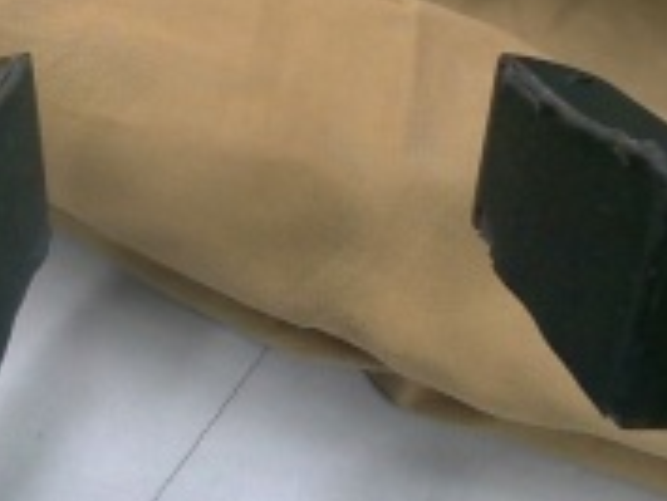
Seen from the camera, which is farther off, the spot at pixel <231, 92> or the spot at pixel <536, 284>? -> The spot at pixel <231, 92>.
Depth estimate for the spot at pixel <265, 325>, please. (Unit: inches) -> 6.2 in.
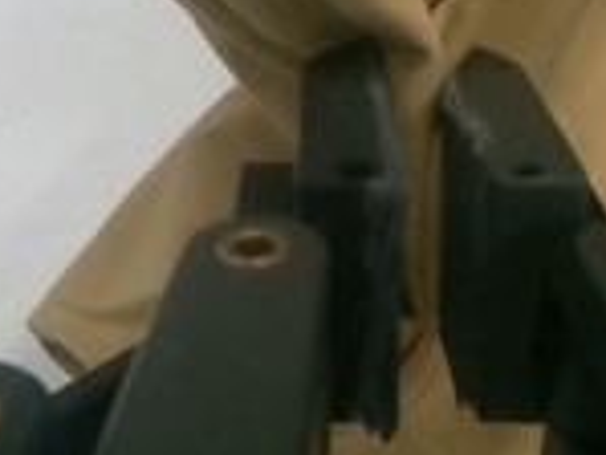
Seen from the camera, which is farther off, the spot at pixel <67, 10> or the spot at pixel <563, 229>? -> The spot at pixel <67, 10>.
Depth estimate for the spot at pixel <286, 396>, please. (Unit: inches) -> 2.4 in.
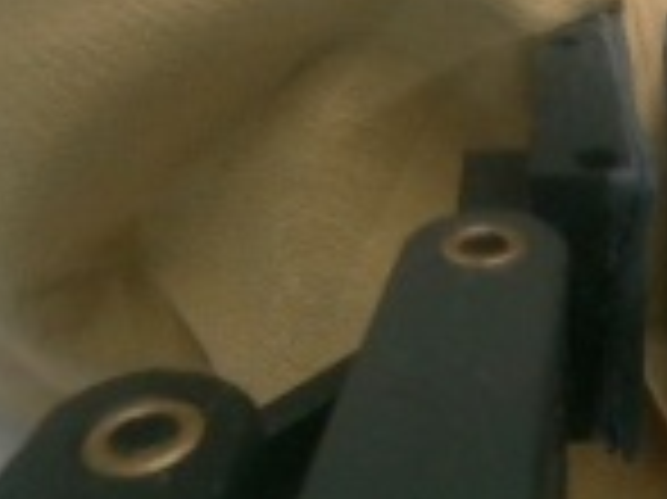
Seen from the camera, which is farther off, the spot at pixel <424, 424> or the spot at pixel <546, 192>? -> The spot at pixel <546, 192>.
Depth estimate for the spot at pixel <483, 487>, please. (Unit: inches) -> 2.3 in.
